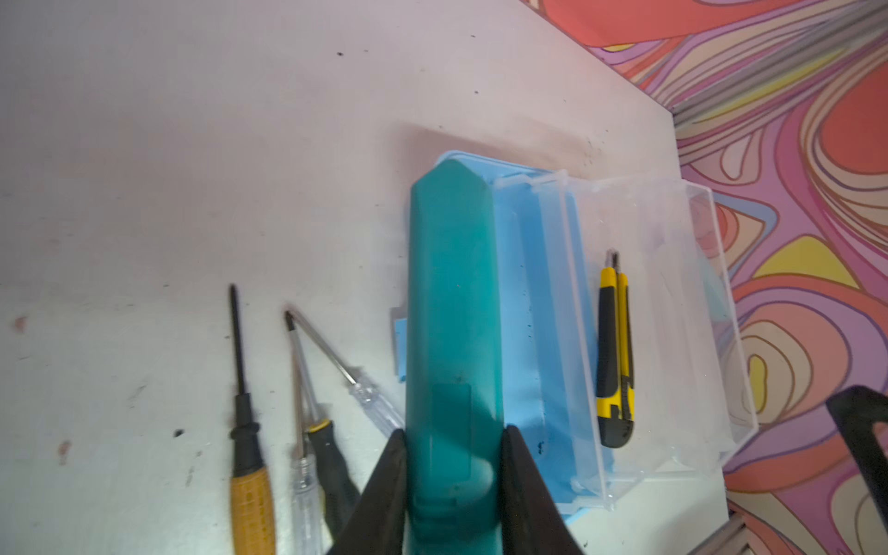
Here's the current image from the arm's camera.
Which way, and how far, should the hand shift sideways to be centered on the yellow-black cutter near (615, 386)? Roughly is fine. Reply in plain English.
The lateral shift required before the jaws line up with the yellow-black cutter is 14 centimeters right.

What is the depth value of the yellow-black cutter? Roughly is fine. Reply in plain English.
The yellow-black cutter is at a depth of 26 centimeters.

